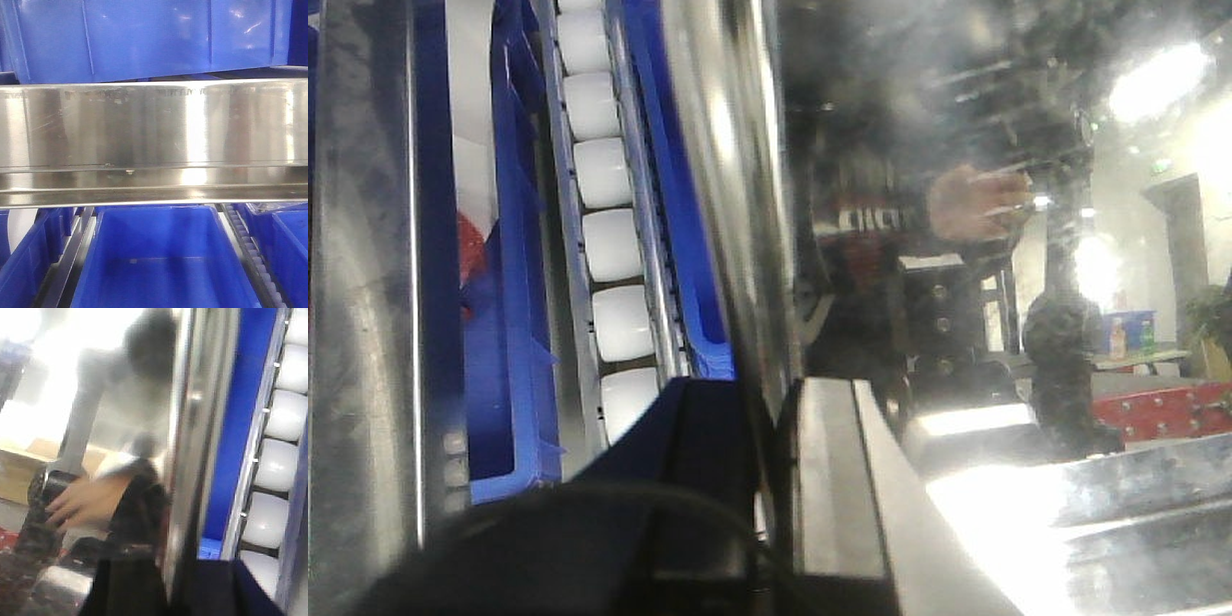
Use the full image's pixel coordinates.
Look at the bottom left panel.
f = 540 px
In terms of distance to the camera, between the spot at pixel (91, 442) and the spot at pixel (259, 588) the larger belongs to the spot at pixel (91, 442).
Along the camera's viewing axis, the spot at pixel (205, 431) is 12.2 centimeters out.
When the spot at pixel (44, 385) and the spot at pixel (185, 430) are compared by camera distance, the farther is the spot at pixel (44, 385).
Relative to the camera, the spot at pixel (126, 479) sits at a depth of 14.3 centimeters.
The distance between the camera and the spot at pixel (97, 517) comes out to 16.2 centimeters.
